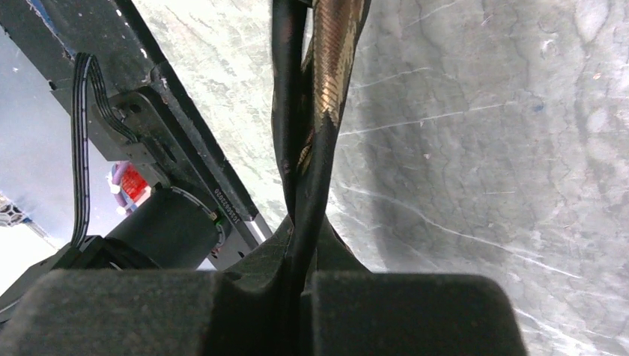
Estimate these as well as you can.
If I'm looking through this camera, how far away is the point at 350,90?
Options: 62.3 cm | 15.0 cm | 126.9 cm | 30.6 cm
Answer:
15.0 cm
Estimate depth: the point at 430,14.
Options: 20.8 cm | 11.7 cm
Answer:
11.7 cm
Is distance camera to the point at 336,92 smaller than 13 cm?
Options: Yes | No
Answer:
Yes
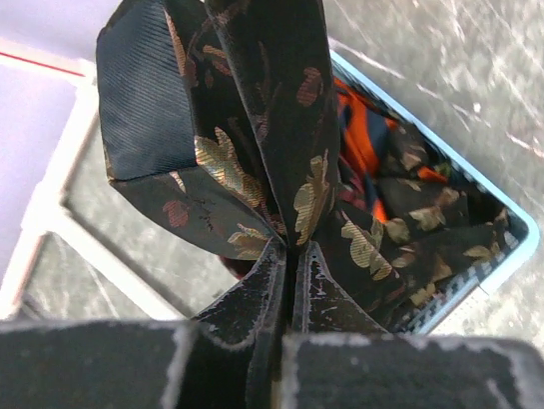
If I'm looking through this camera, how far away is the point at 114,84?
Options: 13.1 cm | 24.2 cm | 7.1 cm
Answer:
13.1 cm
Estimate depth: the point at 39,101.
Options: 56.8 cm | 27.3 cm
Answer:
56.8 cm
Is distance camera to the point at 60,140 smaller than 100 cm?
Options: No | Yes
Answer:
Yes
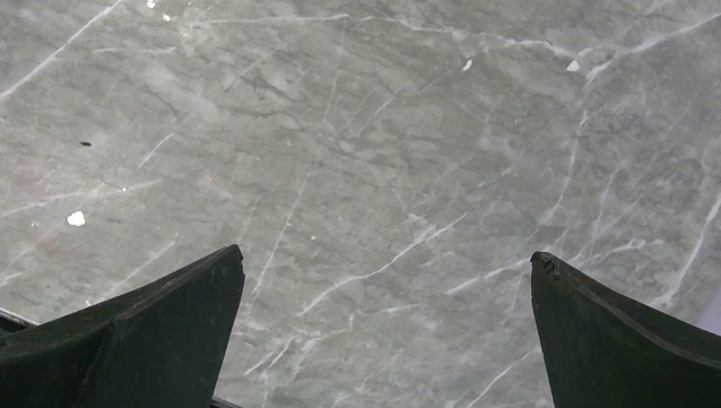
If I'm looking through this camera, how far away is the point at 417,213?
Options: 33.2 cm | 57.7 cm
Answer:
33.2 cm
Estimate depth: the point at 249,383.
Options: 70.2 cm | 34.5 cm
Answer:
34.5 cm
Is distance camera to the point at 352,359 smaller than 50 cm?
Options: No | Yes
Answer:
Yes
